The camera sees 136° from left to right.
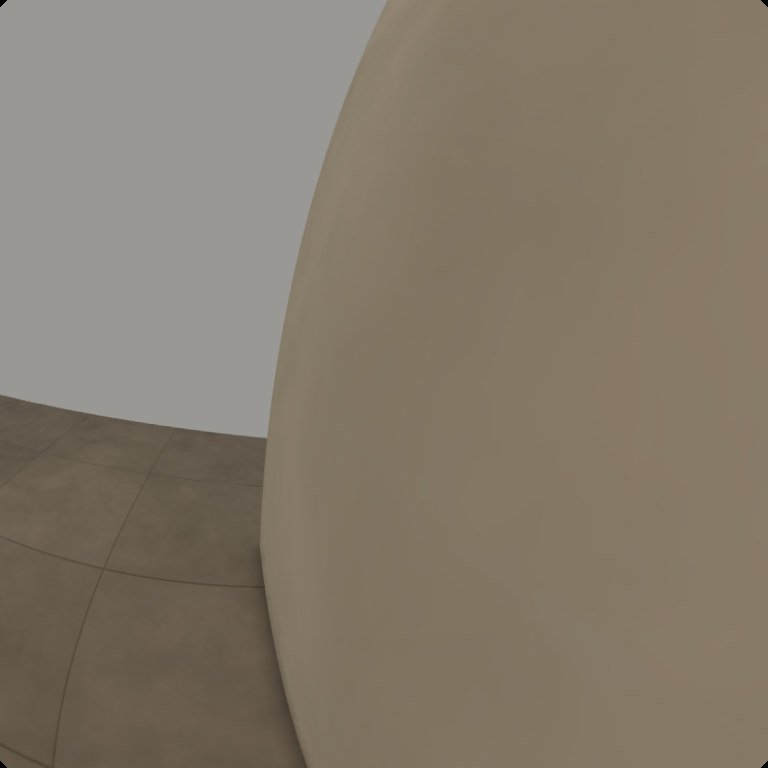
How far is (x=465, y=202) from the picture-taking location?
0.331 feet

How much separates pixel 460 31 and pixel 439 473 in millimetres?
244

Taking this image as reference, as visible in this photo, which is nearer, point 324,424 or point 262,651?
point 324,424

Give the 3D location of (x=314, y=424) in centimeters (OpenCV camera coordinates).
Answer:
(-5.8, 3.4, 26.4)

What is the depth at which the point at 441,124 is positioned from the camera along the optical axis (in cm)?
12.2

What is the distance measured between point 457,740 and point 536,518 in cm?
8.6

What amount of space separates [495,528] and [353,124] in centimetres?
50.2

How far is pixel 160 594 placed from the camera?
0.47m

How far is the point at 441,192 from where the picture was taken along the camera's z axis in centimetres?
11.7

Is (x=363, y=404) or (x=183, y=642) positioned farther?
(x=183, y=642)

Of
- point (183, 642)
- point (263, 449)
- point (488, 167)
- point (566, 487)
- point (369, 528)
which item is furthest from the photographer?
point (263, 449)

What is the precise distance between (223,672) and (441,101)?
30.16 inches

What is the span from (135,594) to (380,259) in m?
0.78

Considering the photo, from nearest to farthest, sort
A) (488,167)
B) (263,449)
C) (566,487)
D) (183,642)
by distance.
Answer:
1. (566,487)
2. (488,167)
3. (183,642)
4. (263,449)

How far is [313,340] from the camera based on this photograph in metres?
0.32

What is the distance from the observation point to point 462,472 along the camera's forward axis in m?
0.09

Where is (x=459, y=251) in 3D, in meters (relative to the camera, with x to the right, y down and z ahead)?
(0.026, -0.045, 0.102)

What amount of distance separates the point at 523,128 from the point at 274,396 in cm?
63.4

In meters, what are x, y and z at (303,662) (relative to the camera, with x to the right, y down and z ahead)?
(-0.084, 0.289, 0.242)

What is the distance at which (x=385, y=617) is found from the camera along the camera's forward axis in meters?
0.11

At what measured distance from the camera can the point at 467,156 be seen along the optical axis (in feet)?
0.33

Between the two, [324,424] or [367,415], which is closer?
[367,415]

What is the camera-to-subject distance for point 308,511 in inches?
10.00
